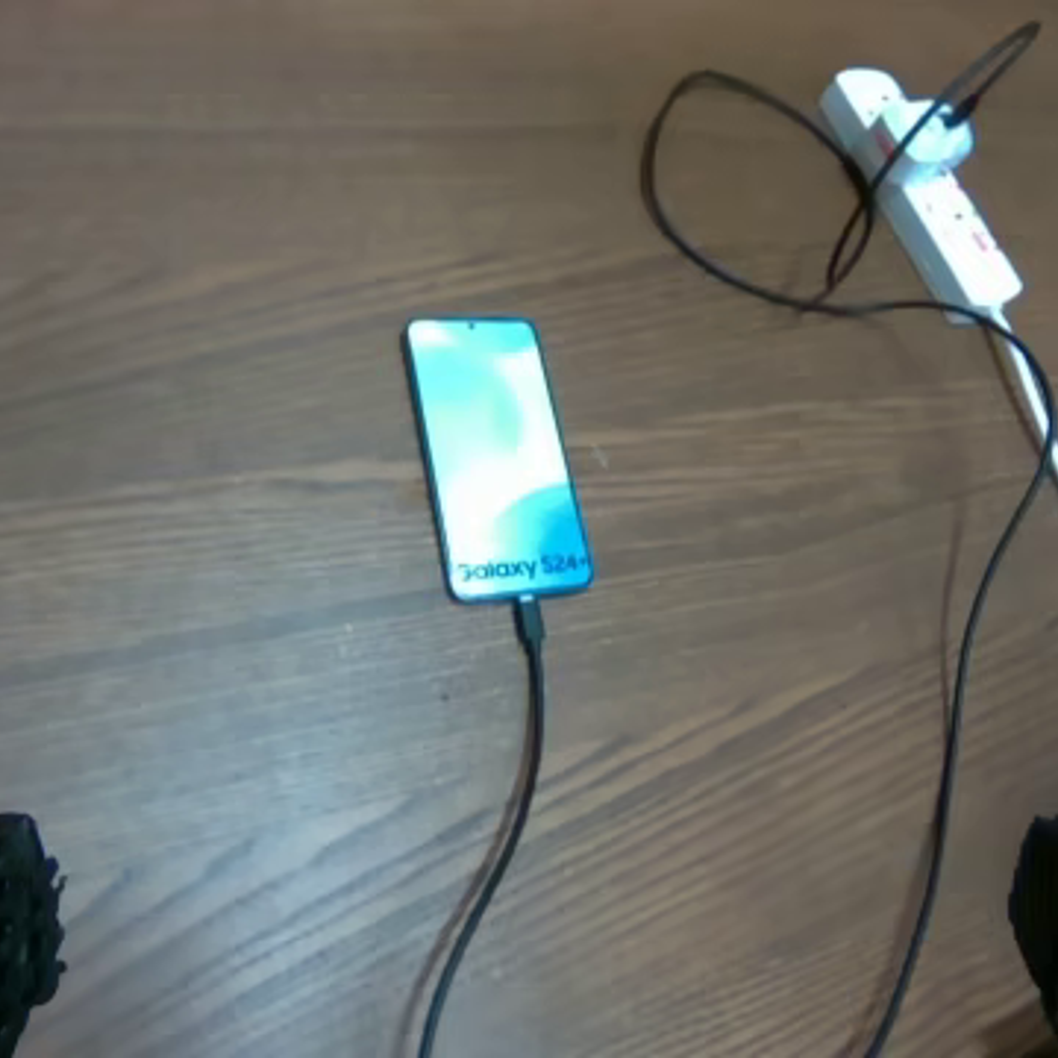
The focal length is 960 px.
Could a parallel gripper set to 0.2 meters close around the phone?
Yes
